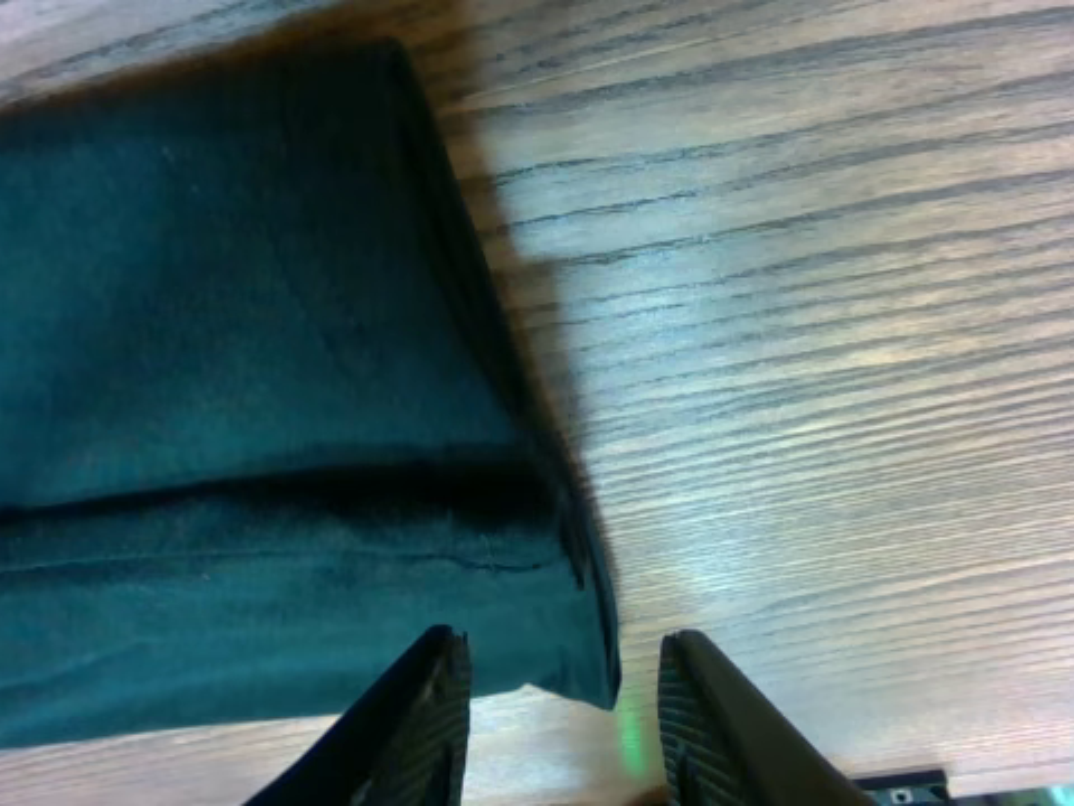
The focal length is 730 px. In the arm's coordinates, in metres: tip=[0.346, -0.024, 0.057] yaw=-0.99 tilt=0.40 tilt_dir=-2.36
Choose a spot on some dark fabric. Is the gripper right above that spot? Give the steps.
Dark fabric: at (213, 473)
Where the gripper would land: (536, 343)
Gap right in the image ≈ -0.067 m
Gap up in the image ≈ -0.026 m
Image right, in the arm's axes = (cos(yaw), sin(yaw)) = (cos(-0.99), sin(-0.99)) = (0.549, -0.836)
Image up, in the arm's axes = (-sin(yaw), cos(yaw)) = (0.836, 0.549)
Move = gap right × image right + gap up × image up = -0.067 × (0.549, -0.836) + (-0.026) × (0.836, 0.549) = (-0.059, 0.042) m
New position = tip + move = (0.346, -0.024) + (-0.059, 0.042) = (0.287, 0.018) m
Length of the move = √((-0.059)² + 0.042²) = 0.072 m
Lined up (within 0.02 m)? 0.072 ≥ 0.02, so no
